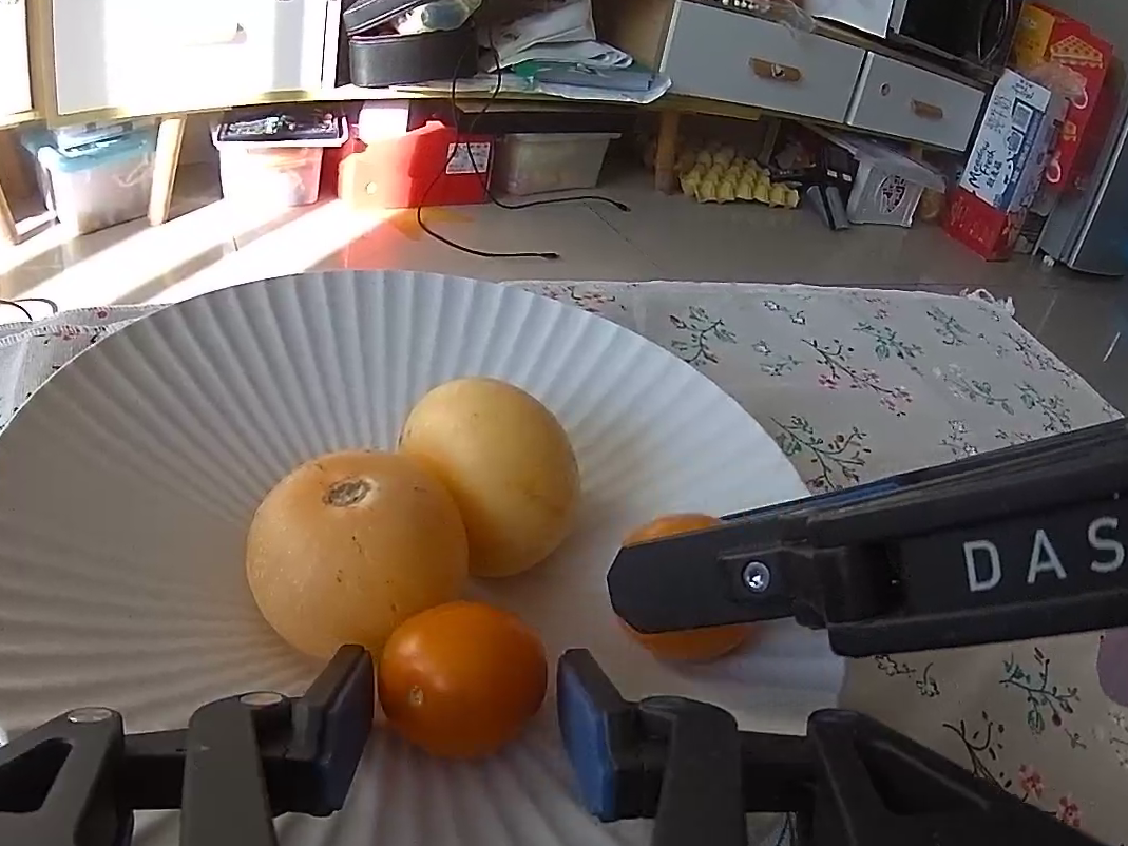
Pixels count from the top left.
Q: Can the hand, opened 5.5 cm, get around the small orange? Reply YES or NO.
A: YES
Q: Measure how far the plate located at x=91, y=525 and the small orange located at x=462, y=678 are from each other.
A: approximately 9.8 cm
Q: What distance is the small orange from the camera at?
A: approximately 14.5 cm
